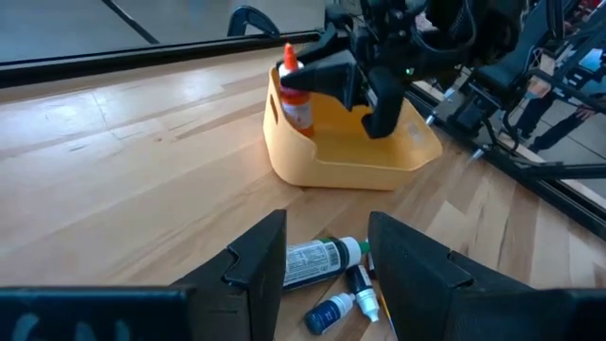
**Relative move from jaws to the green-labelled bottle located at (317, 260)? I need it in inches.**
left 0.0 inches; down 4.0 inches; forward 4.7 inches

